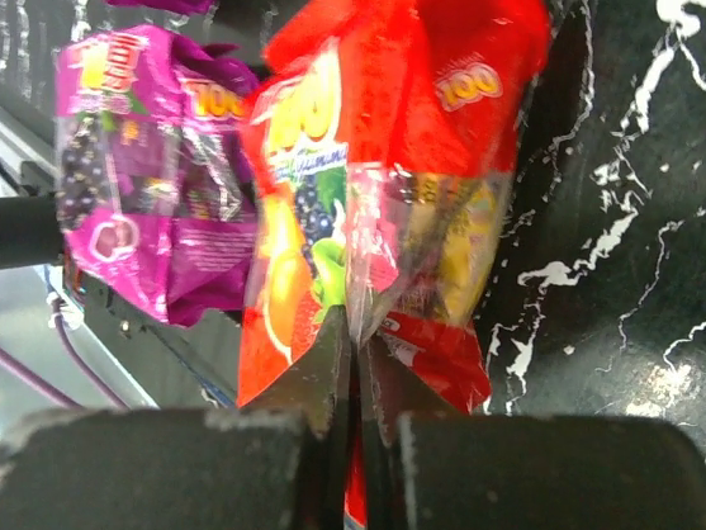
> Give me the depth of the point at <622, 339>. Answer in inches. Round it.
Estimated at 7 in.
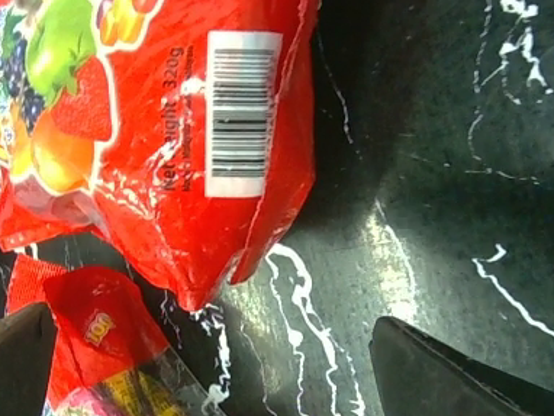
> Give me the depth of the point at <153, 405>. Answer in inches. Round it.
Estimated at 9 in.
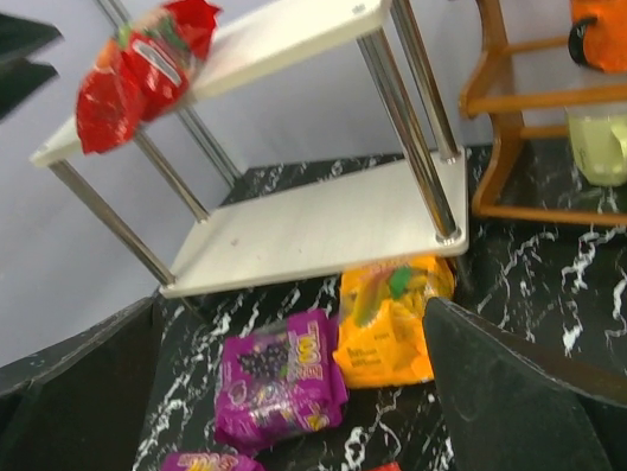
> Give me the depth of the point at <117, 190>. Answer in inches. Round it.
Estimated at 35 in.
